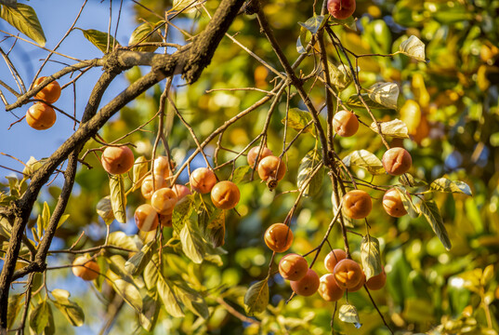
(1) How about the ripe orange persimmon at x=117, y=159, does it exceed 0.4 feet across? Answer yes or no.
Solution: No
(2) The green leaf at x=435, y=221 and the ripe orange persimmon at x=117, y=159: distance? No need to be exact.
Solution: 2 feet
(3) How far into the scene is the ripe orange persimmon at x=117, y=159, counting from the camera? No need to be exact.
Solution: 5 feet
